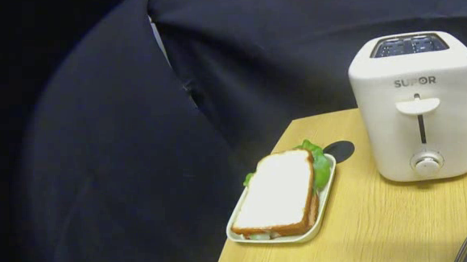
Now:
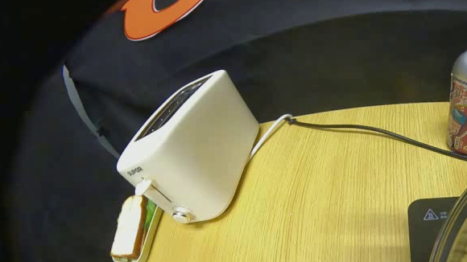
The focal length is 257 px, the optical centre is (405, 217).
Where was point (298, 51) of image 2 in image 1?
out of view
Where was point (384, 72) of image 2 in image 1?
out of view
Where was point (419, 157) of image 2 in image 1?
out of view
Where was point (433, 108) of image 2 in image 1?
out of view
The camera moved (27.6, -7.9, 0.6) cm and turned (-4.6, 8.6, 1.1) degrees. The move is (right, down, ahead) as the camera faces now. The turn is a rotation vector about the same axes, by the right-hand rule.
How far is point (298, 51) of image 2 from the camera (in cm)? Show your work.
Match in image 1: out of view, so can't triangulate
Depth ≈ 33.5 cm
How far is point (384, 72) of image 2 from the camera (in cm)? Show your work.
Match in image 1: out of view, so can't triangulate
Depth ≈ 40.0 cm
